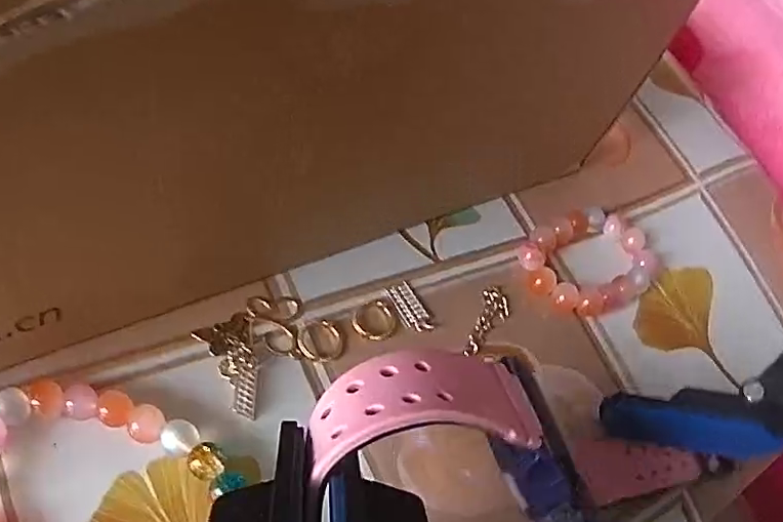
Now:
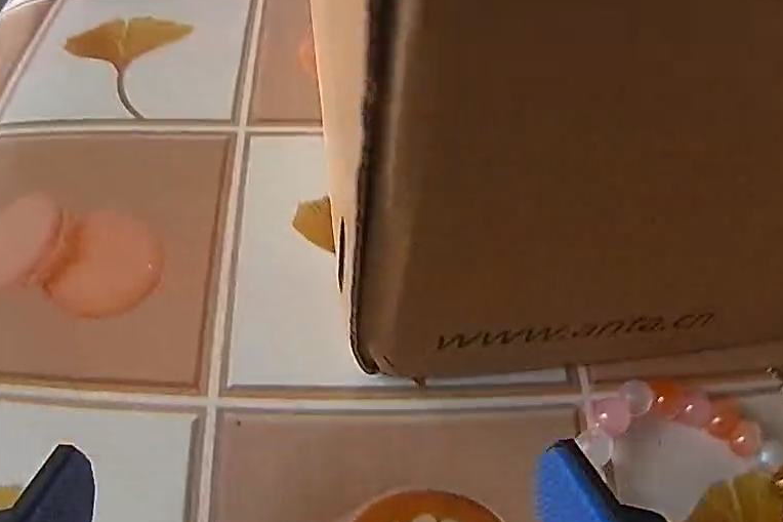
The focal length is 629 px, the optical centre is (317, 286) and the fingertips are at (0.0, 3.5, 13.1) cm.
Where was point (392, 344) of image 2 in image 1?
out of view
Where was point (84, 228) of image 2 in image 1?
out of view
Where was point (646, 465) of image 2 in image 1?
[40, 469]
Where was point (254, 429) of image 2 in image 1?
out of view
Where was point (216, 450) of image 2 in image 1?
out of view
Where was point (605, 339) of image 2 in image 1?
out of view
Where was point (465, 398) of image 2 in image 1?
out of view
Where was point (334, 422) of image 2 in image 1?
out of view
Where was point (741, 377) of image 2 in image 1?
[159, 351]
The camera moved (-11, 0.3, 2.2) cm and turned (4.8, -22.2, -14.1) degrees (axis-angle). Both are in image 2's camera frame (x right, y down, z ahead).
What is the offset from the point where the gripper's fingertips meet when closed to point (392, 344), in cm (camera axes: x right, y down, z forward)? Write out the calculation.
Match in image 1: out of view, so can't triangulate
Depth ≈ 13.6 cm
Right of the camera = (x - centre x) · depth / focal length = (392 - 317) · 13.6 / 629 = 1.6 cm
Down from the camera = (y - centre y) · depth / focal length = (344 - 286) · 13.6 / 629 = 1.3 cm
From the fingertips = (right, down, depth) - fingertips = (1.6, 1.3, 13.6) - (0.0, 3.5, 13.1) = (1.6, -2.2, 0.5) cm
Is that point where the fingertips would close? no
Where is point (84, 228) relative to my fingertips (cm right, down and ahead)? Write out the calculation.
Match in image 1: out of view, so can't triangulate
Depth ≈ 18.6 cm
Right of the camera ≈ -7.2 cm
Down from the camera ≈ -1.8 cm
From the fingertips = (right, down, depth) - fingertips = (-7.2, -1.8, 18.6) - (0.0, 3.5, 13.1) = (-7.2, -5.3, 5.5) cm
Is that point where the fingertips would close? no
